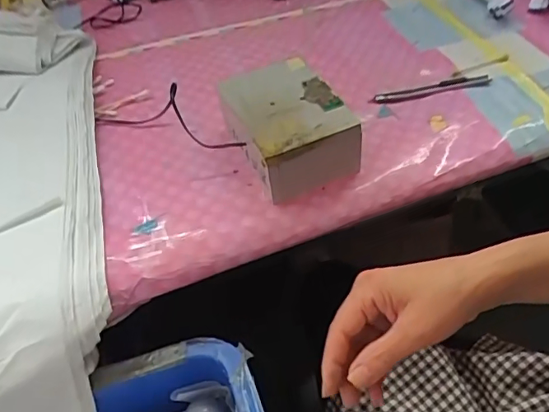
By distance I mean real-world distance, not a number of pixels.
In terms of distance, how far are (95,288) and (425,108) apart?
361 mm

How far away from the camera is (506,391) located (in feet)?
1.64

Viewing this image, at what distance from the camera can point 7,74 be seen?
59.4 cm

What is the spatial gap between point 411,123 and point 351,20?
228 millimetres

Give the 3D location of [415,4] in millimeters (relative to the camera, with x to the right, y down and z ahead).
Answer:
(190, -271, 682)

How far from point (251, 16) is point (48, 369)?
1.657ft

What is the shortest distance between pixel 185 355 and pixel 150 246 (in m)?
0.10

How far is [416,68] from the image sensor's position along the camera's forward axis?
1.875 feet

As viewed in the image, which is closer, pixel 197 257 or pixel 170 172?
pixel 197 257

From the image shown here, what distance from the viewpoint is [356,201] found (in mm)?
456

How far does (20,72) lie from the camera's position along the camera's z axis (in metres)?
0.59

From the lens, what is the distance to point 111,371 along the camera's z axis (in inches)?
16.72

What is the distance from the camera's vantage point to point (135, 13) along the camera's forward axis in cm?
67.9

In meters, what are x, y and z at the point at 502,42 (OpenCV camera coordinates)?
(0.270, -0.193, 0.596)

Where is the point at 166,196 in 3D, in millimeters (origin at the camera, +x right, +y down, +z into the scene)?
(-98, -9, 469)

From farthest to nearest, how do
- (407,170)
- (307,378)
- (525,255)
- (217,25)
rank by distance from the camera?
(307,378) → (217,25) → (407,170) → (525,255)

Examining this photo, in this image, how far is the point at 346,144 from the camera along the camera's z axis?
0.45 metres

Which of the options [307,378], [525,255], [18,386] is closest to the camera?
[525,255]

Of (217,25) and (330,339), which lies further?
(217,25)

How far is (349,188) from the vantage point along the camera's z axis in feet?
1.54

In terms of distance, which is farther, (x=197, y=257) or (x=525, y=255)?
(x=197, y=257)

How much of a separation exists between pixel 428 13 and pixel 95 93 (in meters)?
0.44

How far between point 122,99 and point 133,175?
0.11 meters
